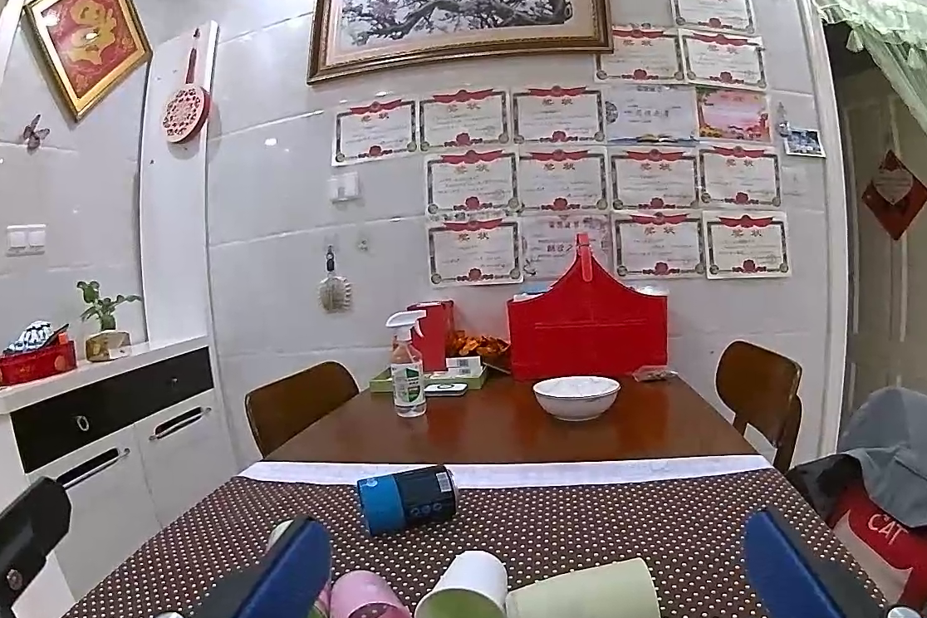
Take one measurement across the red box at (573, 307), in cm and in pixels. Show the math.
True span ≈ 42.4 cm
Endpoints: (505, 309), (668, 305)
Apparent span = √((668 − 505)² + (309 − 305)²) = 163 px
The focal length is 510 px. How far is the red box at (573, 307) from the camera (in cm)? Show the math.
Depth = focal length × true span ÷ apparent span = 510 × 42.4 ÷ 163 = 132.7 cm
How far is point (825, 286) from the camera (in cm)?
145.7
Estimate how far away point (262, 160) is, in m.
1.443
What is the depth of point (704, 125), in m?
1.375
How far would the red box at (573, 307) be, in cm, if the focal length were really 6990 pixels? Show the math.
Depth = focal length × true span ÷ apparent span = 6990 × 42.4 ÷ 163 = 1818.3 cm
